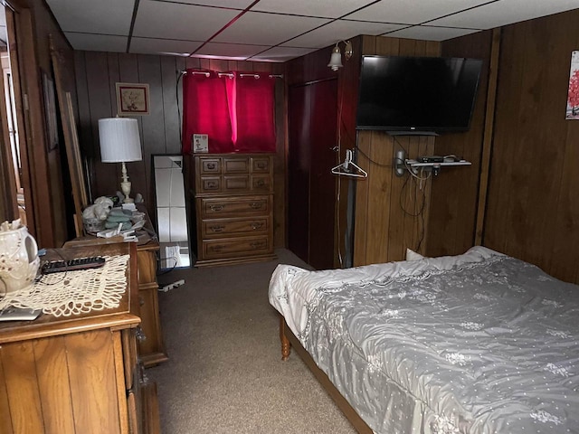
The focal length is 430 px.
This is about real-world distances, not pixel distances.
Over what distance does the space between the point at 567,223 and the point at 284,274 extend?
1832 mm

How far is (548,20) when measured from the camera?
9.12 feet

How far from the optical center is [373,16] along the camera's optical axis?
9.30ft

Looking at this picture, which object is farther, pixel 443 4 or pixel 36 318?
pixel 443 4

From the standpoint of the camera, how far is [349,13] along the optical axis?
9.00ft

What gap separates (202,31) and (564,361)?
3.10m

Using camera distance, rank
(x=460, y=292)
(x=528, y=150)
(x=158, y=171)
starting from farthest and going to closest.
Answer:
(x=158, y=171) → (x=528, y=150) → (x=460, y=292)

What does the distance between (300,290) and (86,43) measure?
304 cm

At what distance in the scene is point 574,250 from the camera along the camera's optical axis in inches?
106

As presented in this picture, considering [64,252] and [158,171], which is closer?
[64,252]

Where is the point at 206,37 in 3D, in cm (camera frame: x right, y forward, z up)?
(-68, 352, 149)

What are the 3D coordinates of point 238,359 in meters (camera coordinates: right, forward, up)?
(-0.34, 2.79, -0.93)

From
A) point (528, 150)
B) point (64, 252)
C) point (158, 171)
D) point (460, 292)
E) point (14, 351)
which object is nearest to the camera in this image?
point (14, 351)

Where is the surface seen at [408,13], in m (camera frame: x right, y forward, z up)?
(0.76, 2.73, 1.31)

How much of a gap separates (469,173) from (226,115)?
2.64m

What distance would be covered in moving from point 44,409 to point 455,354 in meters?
1.41

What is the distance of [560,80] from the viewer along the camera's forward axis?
2.73 metres

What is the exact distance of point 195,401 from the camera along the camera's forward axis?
92.5 inches

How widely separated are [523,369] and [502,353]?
11cm

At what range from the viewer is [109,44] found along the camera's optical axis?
386 centimetres

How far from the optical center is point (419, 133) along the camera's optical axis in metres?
3.50

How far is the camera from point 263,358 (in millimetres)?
2799

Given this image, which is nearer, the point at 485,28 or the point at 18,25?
the point at 18,25
